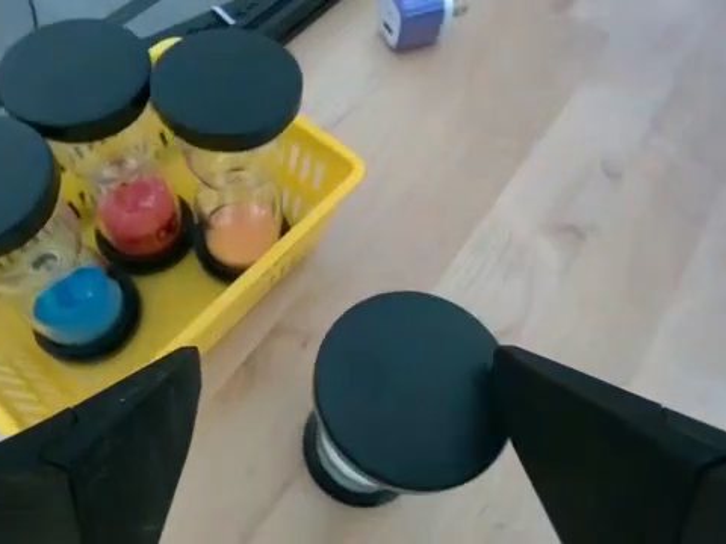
If the top cap at 74,70 started tipping sideways toward the black round cap at 226,82, which side of the top cap at 74,70, left or right as the camera sees it, would need a brace?
=> right
Does dragging the top cap at 74,70 rightward take it away from the middle of the image?
=> no
When the black round cap at 226,82 is dragged toward the photo's centre, which side of it trails, left or right?
=> left
If the yellow tray at 20,384 were nudged away from the picture's centre line, which way would it travel, right or left?
=> left
